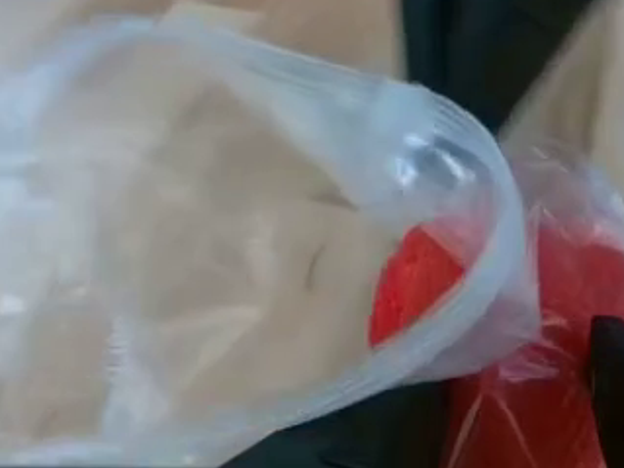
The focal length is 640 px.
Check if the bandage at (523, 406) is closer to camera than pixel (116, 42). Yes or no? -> Yes.
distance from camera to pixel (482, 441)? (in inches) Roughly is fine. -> The camera is 4 inches from pixel (482, 441).
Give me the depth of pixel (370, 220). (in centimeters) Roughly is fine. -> The camera is 18 centimeters from pixel (370, 220).
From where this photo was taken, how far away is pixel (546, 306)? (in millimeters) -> I'd say 102 millimeters.
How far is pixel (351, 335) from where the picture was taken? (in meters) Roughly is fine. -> Around 0.16 meters.
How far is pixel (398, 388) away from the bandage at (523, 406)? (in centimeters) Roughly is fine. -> That's roughly 3 centimeters.
